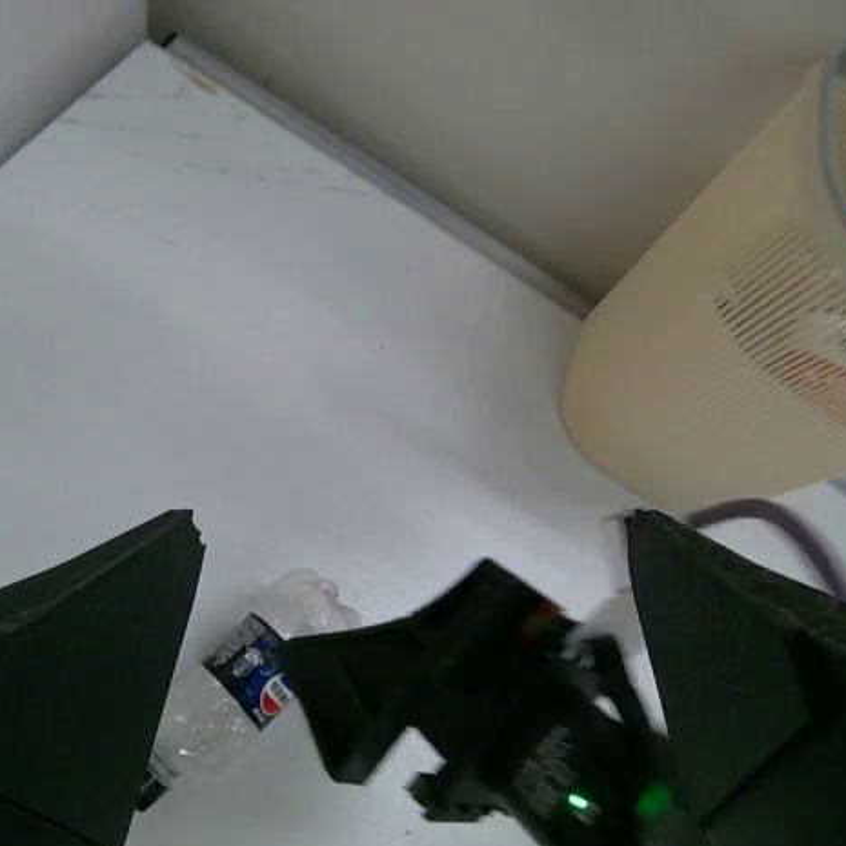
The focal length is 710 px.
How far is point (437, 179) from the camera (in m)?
0.697
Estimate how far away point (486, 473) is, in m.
0.584
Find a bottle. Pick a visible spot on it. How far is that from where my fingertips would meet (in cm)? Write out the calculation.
Where the fingertips would meet: pixel (411, 524), depth ≈ 14.9 cm
Bottle: pixel (235, 692), depth ≈ 38.7 cm
Forward = object depth - fingertip depth = 38.7 - 14.9 = 23.8 cm
Right of the fingertips ≈ -10.6 cm
Down from the fingertips ≈ 11.8 cm
Distance = √(forward² + right² + down²) = √(23.8² + (-10.6)² + 11.8²) = 28.6 cm
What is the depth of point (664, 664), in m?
0.127
